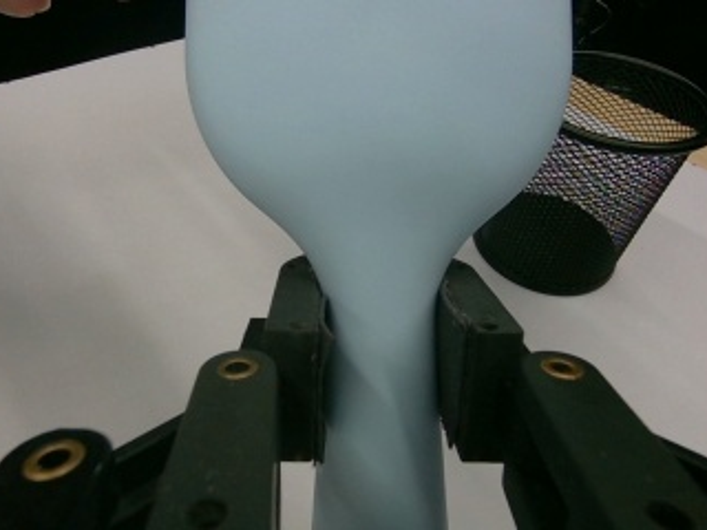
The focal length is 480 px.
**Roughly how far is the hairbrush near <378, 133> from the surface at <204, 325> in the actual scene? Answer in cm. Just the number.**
19.1

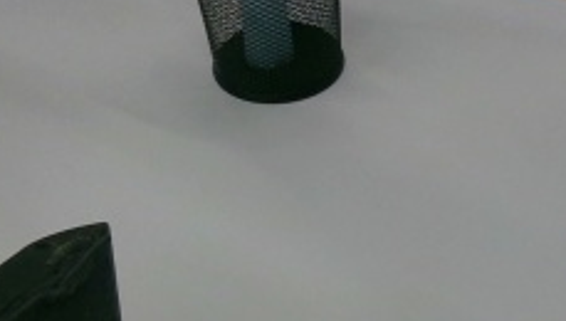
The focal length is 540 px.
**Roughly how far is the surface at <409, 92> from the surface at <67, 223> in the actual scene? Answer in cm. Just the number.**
19.7

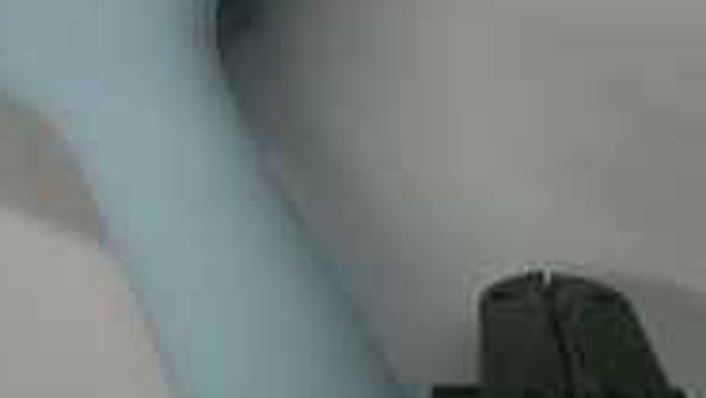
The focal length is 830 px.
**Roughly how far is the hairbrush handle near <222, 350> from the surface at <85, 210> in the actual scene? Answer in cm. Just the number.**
5.1

